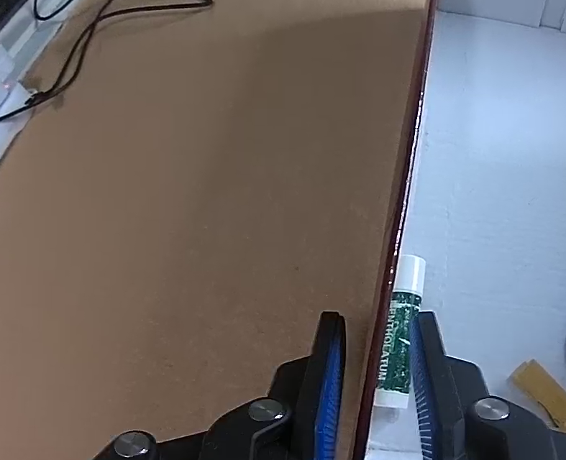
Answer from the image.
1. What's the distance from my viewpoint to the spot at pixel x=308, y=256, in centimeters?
22.6cm.
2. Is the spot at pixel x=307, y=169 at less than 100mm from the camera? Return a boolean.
False
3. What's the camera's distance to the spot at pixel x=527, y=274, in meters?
0.195m.
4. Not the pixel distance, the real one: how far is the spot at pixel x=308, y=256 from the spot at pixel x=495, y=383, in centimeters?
11.1cm.
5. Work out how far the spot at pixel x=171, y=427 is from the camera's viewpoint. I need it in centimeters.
20.1cm.
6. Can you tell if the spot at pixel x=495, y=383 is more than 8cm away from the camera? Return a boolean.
True
